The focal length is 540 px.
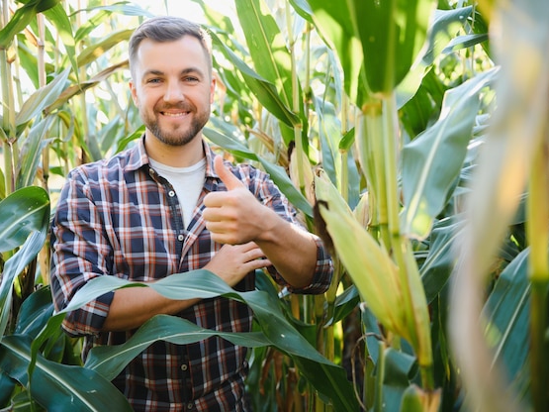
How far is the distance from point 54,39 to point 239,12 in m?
0.87

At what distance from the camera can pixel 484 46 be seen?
107 cm

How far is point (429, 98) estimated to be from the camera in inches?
54.0

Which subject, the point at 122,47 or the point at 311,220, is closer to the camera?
the point at 311,220

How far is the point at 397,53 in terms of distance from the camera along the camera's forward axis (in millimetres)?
480

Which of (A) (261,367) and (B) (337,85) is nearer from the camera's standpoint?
(B) (337,85)

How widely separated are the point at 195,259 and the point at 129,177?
228 millimetres

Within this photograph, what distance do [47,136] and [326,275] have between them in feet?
3.35

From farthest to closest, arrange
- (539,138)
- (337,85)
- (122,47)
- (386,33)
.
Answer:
1. (122,47)
2. (337,85)
3. (386,33)
4. (539,138)

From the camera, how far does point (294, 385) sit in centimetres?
153

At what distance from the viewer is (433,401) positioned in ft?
1.64

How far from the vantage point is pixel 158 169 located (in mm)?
1213

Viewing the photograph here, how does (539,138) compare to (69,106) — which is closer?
(539,138)

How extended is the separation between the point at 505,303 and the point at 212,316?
0.67 m

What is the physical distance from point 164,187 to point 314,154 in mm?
371

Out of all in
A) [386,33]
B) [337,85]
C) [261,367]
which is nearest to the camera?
[386,33]

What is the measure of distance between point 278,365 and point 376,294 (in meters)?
1.16

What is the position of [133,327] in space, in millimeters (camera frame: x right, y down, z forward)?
(-266, 228, 1017)

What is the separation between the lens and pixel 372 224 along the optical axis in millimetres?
960

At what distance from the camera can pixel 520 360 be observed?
56cm

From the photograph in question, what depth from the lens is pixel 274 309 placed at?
886 mm

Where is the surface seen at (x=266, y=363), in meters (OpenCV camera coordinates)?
(-0.02, 0.45, 1.55)

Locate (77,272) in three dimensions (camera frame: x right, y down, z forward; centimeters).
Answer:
(-36, 12, 99)
